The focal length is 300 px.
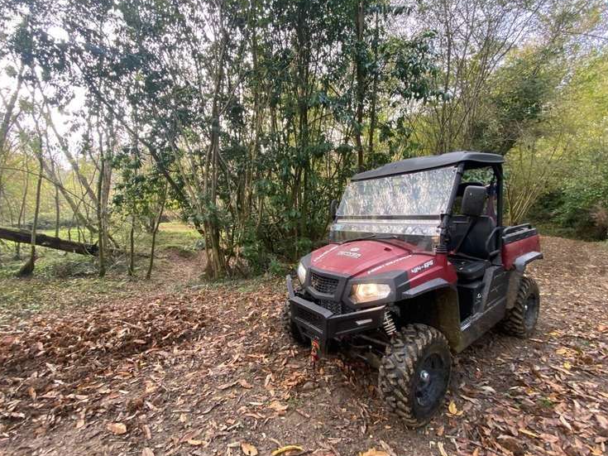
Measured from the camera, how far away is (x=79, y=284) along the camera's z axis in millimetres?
7241

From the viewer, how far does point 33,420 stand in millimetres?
2311

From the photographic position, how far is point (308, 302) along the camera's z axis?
249cm

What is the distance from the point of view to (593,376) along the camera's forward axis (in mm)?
2810

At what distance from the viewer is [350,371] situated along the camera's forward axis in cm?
278

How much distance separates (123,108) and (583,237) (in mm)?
17554

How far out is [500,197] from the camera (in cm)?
326

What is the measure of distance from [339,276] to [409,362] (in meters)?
0.77

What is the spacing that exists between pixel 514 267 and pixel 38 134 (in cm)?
1080

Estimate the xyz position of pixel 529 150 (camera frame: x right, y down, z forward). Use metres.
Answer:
(9.08, -3.11, 12.05)

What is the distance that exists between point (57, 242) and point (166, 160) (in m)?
5.87

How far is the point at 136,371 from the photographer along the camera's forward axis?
294 cm

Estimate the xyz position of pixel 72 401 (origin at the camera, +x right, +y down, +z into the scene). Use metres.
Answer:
(-1.89, 1.42, 2.49)

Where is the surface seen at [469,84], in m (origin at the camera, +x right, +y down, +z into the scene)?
(4.87, -4.22, 8.92)

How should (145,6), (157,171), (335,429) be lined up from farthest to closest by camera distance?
(157,171)
(145,6)
(335,429)

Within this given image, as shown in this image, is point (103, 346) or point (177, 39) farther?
point (177, 39)

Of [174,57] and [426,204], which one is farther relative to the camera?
[174,57]

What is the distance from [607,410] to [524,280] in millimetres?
1458

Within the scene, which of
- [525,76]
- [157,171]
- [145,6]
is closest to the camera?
[145,6]

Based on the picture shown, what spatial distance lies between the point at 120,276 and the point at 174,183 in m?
3.31

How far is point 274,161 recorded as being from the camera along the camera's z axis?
20.8 feet

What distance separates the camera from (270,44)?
6.09 metres

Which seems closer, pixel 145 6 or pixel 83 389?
pixel 83 389
